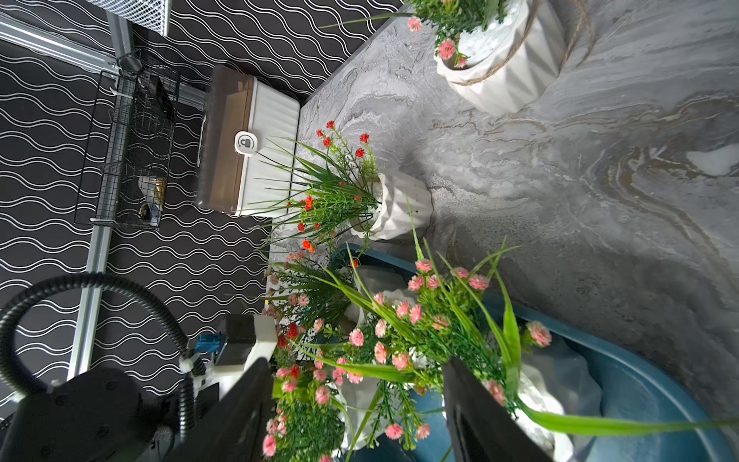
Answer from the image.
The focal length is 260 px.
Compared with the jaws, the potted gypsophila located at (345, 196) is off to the left.
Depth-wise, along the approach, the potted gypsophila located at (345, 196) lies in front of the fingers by 7.3 in.
